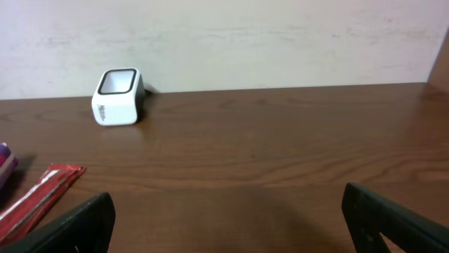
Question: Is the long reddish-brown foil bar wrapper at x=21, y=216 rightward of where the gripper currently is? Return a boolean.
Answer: False

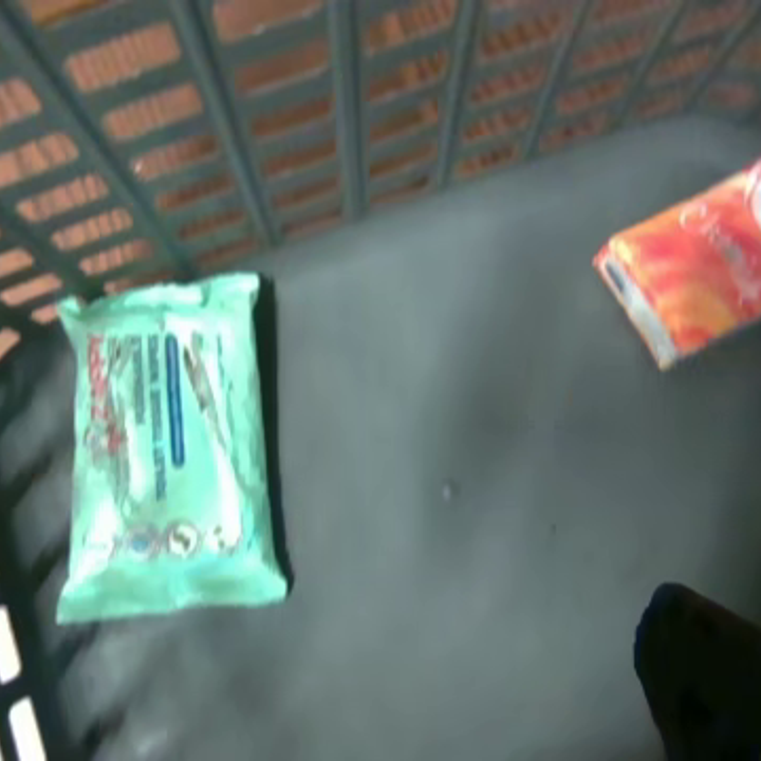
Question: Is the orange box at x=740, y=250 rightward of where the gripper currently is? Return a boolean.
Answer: True

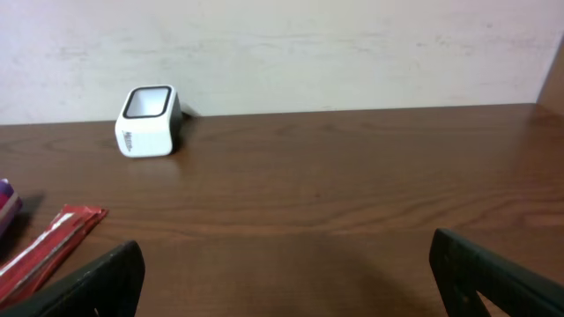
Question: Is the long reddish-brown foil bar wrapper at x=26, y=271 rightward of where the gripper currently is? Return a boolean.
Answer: False

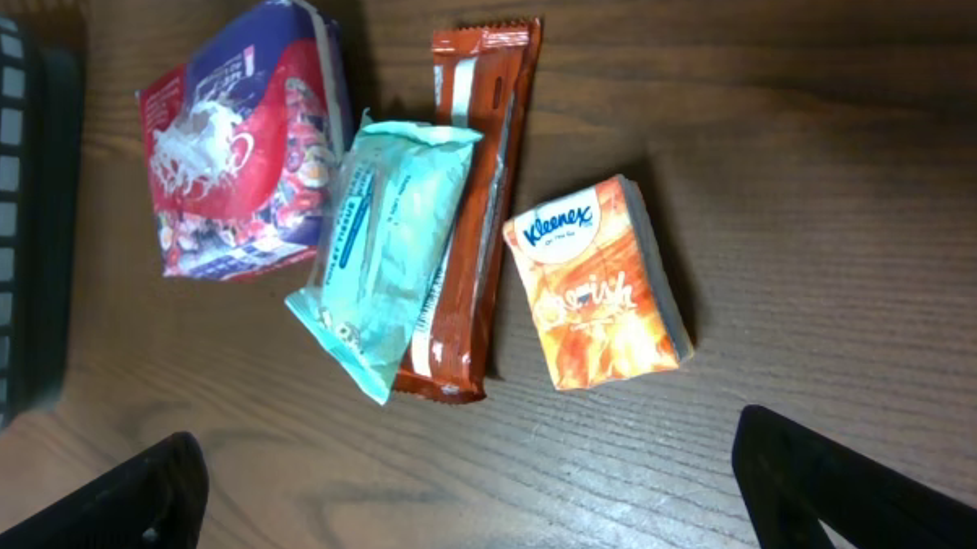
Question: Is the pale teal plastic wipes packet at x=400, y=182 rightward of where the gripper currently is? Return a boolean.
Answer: False

